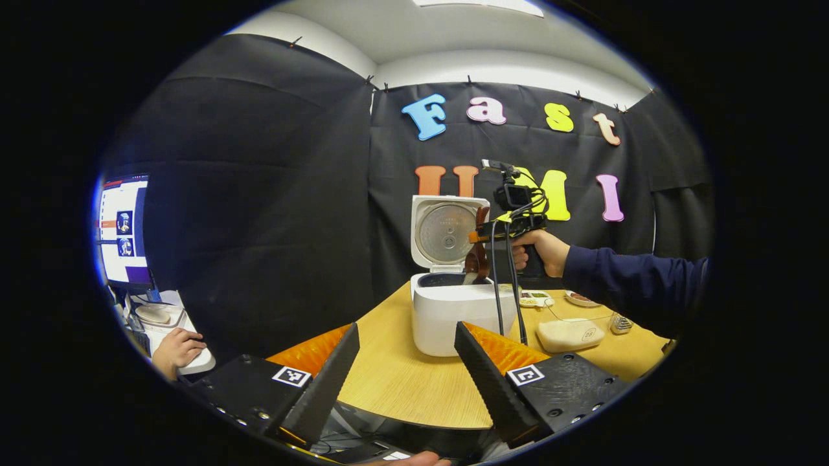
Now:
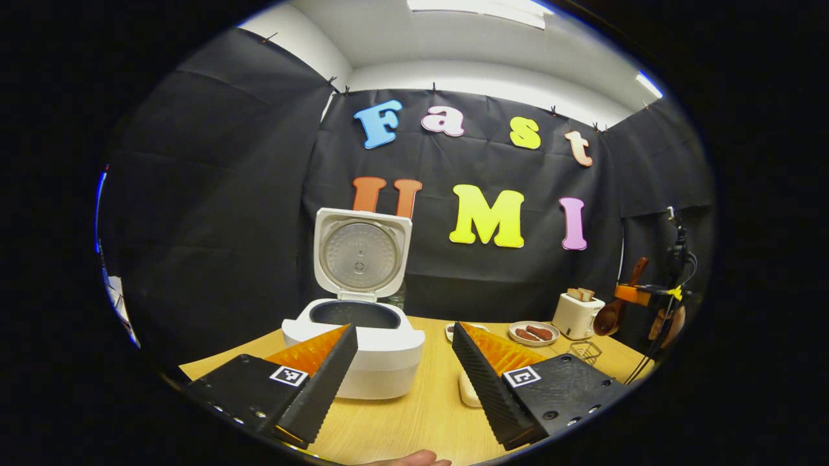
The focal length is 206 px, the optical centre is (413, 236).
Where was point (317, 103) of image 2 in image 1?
[363, 101]
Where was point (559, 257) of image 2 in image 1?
[602, 227]
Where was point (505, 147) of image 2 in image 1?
[544, 132]
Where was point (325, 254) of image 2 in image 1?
[420, 235]
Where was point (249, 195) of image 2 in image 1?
[320, 191]
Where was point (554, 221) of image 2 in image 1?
[594, 195]
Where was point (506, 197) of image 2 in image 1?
[551, 176]
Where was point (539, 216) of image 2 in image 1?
[581, 192]
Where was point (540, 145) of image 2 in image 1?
[573, 128]
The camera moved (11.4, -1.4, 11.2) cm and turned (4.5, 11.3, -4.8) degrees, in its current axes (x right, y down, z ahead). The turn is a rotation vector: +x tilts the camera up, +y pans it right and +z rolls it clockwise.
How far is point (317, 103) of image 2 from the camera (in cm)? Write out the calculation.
Match in image 1: (363, 101)
Lens distortion: too large to triangulate
Depth ≈ 79.1 cm
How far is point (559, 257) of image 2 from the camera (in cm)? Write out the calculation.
Match in image 1: (602, 227)
Lens distortion: too large to triangulate
Depth ≈ 75.8 cm
